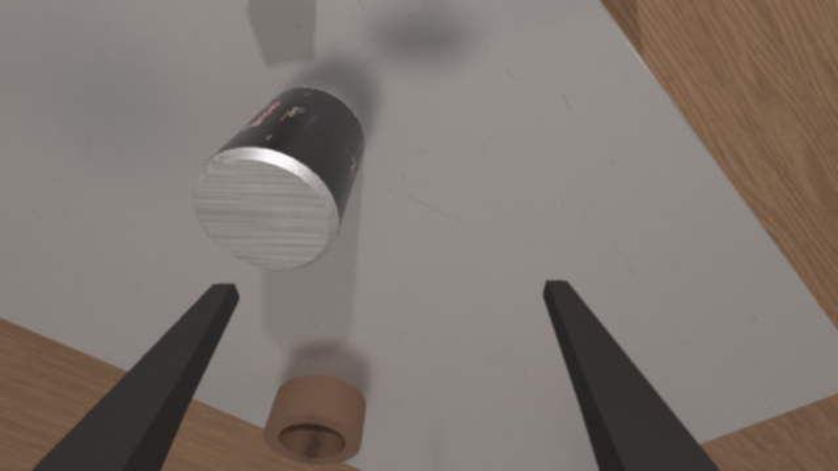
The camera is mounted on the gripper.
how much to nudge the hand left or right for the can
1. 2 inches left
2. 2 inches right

1.

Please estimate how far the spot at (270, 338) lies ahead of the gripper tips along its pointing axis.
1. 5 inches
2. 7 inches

2.

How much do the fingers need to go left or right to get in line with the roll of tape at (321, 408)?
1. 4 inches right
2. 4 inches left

2.

